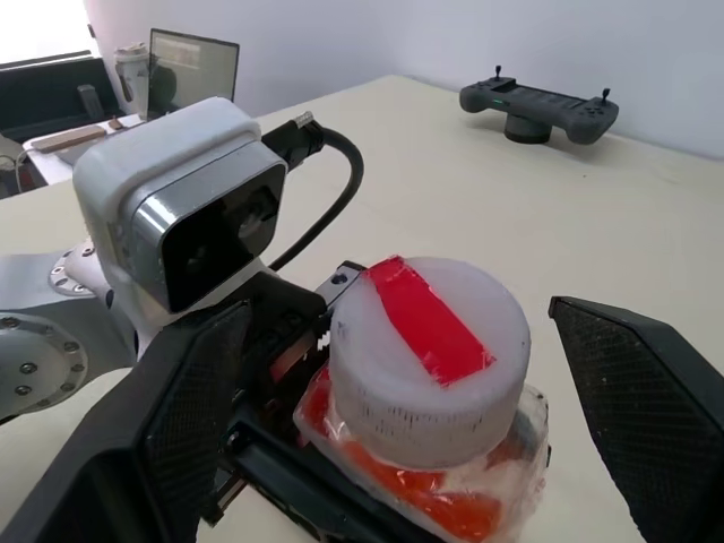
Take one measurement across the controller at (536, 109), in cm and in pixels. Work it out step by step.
Physical size ~ 21.7 cm
Opposite edges: (459, 94), (611, 125)
Apparent size = sqrt((611 - 459)**2 + (125 - 94)**2) = 155 px
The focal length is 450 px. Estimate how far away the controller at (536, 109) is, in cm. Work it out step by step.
Distance from the camera = focal length * physical size / apparent size = 450 * 21.7 / 155 = 63.0 cm
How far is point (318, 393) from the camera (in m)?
0.131
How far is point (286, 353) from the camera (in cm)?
14.1
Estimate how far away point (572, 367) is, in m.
0.093
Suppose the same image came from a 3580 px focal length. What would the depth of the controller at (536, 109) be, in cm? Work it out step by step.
Distance from the camera = focal length * physical size / apparent size = 3580 * 21.7 / 155 = 501.2 cm
